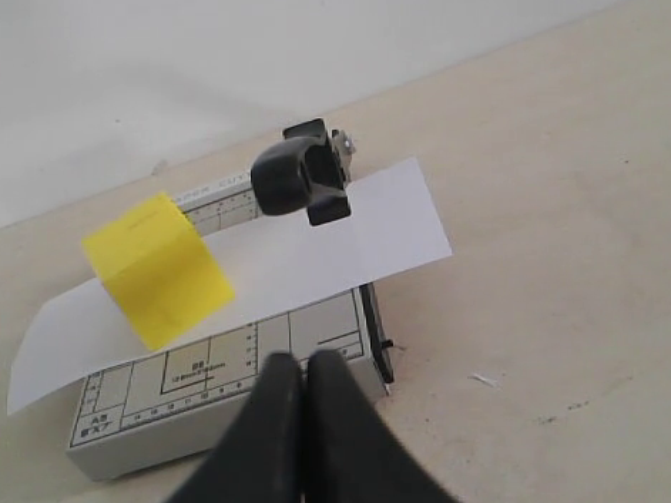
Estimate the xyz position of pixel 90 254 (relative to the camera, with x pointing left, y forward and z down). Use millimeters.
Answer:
(147, 416, 2)

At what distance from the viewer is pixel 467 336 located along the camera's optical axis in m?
0.40

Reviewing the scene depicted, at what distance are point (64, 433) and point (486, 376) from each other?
0.27 m

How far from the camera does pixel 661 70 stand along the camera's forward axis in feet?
1.73

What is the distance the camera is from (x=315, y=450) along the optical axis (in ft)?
0.31

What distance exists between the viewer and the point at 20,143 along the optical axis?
675 mm

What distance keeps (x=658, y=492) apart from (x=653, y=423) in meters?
0.03

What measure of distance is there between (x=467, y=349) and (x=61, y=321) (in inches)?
11.07

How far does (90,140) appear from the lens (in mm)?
677

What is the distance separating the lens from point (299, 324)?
39.8 cm

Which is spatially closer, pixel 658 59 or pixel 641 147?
pixel 641 147

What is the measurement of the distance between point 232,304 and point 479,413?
0.16 meters

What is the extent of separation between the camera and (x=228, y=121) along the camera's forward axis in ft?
2.21

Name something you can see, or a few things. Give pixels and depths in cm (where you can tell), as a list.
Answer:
- cube [155,267]: 39.9 cm
- blade handle [298,177]
- paper [324,251]: 44.0 cm

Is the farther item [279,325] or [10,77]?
[10,77]

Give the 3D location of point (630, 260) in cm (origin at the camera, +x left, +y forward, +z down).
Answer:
(-16.3, 40.0, 0.4)

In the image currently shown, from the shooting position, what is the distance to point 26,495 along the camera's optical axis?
42.6 cm

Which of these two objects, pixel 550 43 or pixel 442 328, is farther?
pixel 550 43
